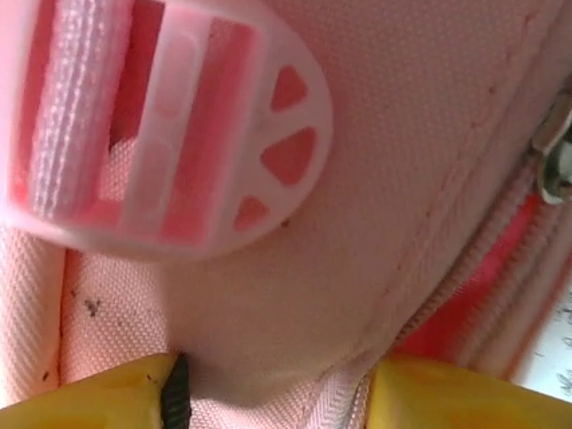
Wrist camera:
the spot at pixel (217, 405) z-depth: 97 mm.
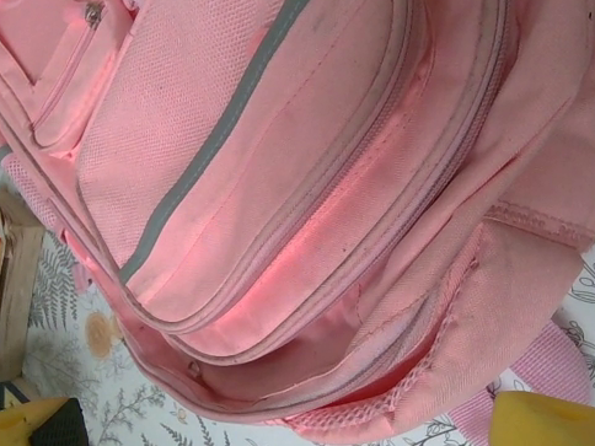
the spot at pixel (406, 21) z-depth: 156 mm.
